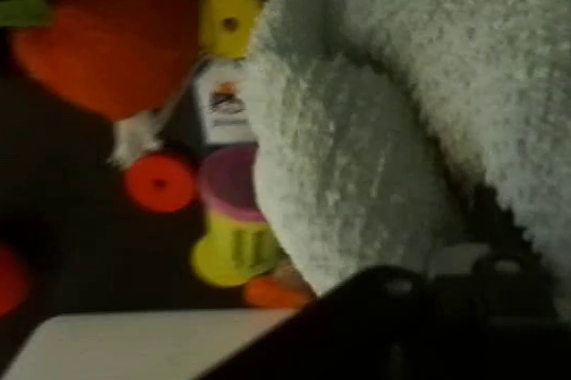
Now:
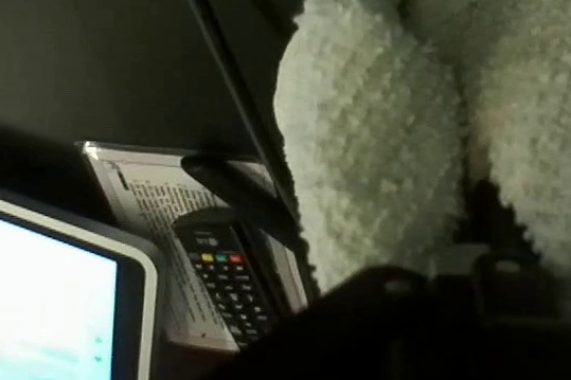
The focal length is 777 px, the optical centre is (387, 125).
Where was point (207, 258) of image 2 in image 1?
out of view
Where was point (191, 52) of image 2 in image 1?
out of view
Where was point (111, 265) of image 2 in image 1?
out of view
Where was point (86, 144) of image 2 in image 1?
out of view
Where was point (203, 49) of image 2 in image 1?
out of view
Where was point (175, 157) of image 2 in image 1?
out of view
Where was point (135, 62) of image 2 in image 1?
out of view
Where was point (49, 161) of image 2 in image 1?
out of view
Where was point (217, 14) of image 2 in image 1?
out of view
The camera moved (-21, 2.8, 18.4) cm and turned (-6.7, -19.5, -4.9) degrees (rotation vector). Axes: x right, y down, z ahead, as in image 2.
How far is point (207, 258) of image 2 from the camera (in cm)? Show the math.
Same point in image 1: out of view, so can't triangulate
Depth ≈ 49.2 cm
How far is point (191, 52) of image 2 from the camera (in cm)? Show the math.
Same point in image 1: out of view, so can't triangulate
Depth ≈ 42.0 cm
